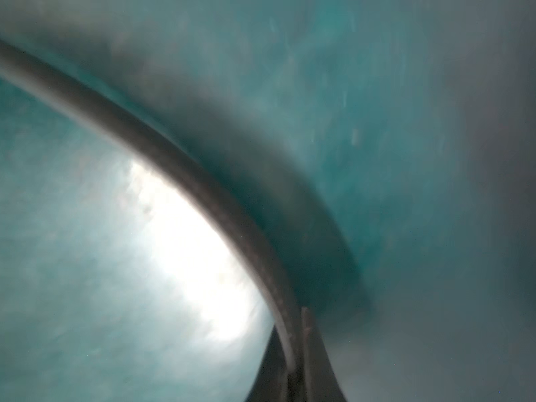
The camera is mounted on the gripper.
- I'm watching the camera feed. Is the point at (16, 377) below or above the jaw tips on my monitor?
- In the image, the point at (16, 377) is below the jaw tips.
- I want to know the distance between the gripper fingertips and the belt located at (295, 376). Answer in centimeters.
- Something like 3.1 cm.
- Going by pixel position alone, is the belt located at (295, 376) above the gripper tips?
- No.
